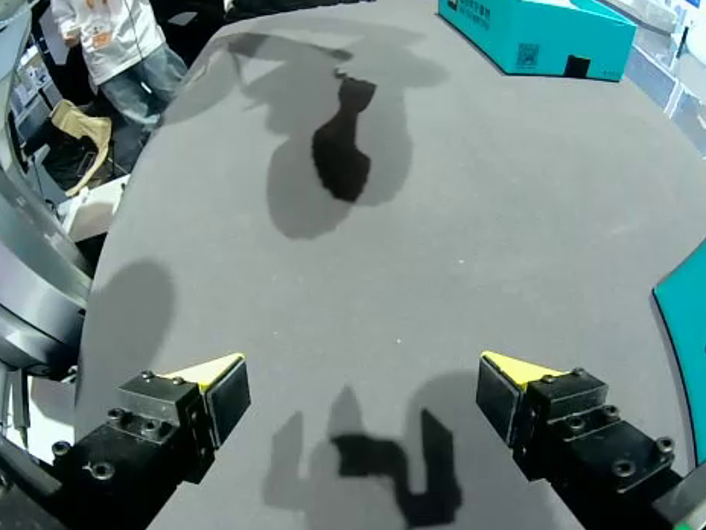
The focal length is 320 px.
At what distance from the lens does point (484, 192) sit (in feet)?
0.992

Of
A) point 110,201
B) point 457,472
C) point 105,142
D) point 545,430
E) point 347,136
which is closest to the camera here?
point 545,430

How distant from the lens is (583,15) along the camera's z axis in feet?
0.977

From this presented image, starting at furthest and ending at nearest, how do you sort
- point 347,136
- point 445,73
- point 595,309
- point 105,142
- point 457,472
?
point 105,142 > point 445,73 > point 347,136 > point 595,309 > point 457,472

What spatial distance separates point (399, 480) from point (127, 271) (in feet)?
1.139

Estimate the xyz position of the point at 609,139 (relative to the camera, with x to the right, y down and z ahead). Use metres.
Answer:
(0.364, -0.172, 0.324)

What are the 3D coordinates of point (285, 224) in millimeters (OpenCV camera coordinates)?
(-67, -39, 313)

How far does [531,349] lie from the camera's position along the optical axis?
0.721ft

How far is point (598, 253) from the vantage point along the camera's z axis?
248 millimetres

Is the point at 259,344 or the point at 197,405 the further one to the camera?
the point at 259,344

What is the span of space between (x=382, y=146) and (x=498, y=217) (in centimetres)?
15.4

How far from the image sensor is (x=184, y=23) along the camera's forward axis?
1.738 metres

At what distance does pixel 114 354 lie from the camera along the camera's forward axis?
0.849ft

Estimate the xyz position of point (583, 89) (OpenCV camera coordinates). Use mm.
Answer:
(400, -298, 391)

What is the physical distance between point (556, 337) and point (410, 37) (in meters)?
0.596

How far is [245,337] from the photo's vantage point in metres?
0.257

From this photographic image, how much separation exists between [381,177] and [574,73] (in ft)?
1.473

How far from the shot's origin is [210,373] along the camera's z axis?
0.303 feet

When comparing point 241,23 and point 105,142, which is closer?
point 241,23

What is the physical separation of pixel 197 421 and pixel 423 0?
103.7cm

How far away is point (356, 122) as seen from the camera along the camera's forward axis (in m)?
0.383

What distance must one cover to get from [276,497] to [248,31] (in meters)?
0.971

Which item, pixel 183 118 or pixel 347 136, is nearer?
pixel 347 136
